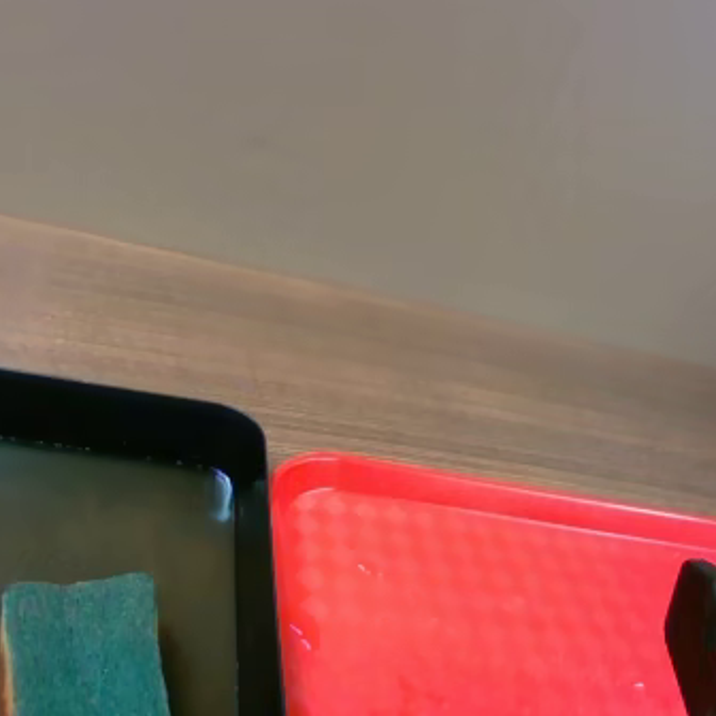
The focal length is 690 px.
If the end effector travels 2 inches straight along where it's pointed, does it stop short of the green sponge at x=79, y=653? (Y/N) Y
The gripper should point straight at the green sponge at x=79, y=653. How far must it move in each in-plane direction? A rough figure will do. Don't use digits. three inches left, five inches down
